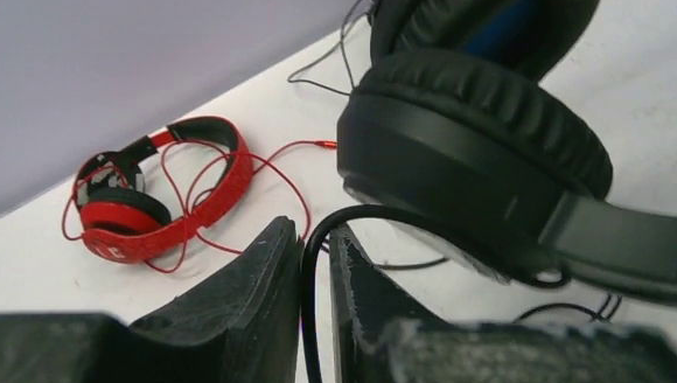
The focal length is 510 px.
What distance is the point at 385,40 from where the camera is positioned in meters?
0.203

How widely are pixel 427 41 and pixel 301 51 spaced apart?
48.5cm

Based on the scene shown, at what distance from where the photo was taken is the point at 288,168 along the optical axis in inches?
21.21

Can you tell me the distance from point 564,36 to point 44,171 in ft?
2.246

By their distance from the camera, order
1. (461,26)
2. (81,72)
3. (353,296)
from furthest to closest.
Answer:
1. (81,72)
2. (461,26)
3. (353,296)

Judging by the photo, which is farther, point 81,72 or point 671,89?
point 81,72

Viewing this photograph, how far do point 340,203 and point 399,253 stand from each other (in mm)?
84

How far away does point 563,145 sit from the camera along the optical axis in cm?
15.4

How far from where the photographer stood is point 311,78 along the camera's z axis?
61.2 centimetres

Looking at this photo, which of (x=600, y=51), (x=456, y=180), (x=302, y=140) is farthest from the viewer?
(x=302, y=140)

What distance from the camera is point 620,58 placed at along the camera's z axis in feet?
1.496

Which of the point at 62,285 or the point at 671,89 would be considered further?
the point at 62,285

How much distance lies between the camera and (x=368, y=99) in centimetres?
17.0

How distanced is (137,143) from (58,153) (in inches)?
6.16

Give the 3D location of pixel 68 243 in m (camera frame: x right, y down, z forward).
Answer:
(-0.330, 0.063, 0.610)

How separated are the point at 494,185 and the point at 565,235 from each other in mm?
27

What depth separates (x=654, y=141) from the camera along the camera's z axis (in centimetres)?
40.0

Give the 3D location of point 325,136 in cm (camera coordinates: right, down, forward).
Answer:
(-1.5, -6.0, 54.6)

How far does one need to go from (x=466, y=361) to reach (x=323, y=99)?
1.841 ft

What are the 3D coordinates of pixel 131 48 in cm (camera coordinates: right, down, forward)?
(-24.9, -17.2, 59.4)

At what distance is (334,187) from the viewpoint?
49.9 centimetres

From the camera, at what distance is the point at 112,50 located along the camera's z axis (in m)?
0.589

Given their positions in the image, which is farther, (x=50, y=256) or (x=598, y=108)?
(x=50, y=256)
